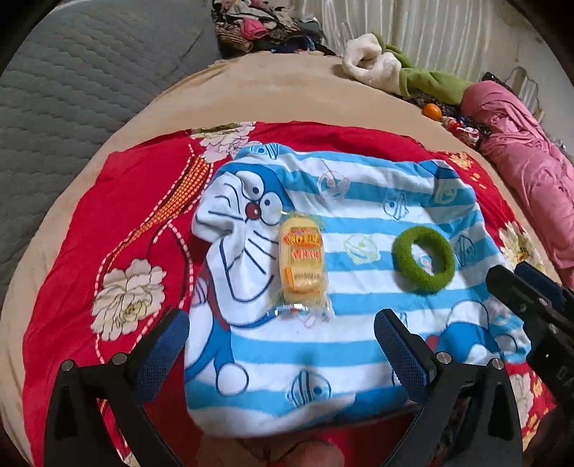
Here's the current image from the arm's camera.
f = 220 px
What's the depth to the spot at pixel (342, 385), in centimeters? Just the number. 14.9
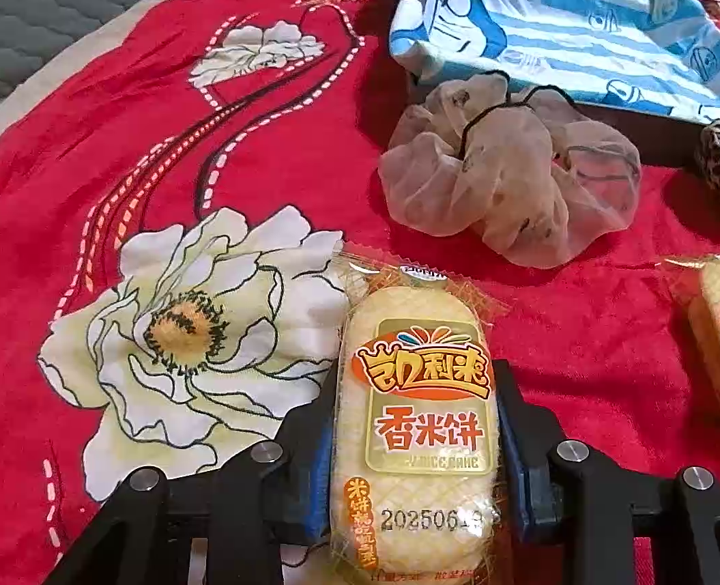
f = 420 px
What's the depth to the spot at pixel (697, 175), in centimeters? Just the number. 17.8
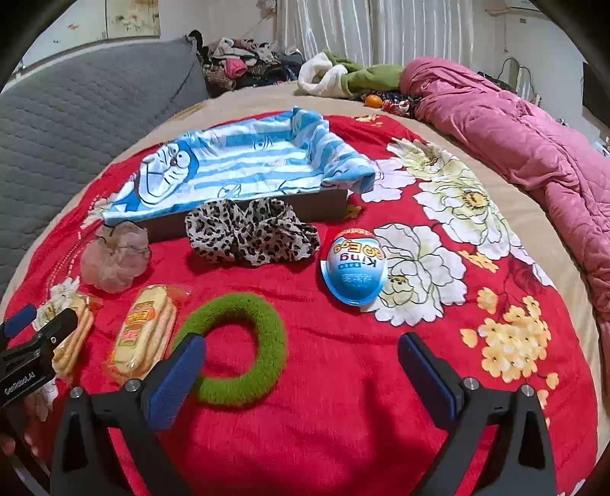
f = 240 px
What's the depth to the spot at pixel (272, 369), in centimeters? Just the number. 11.9
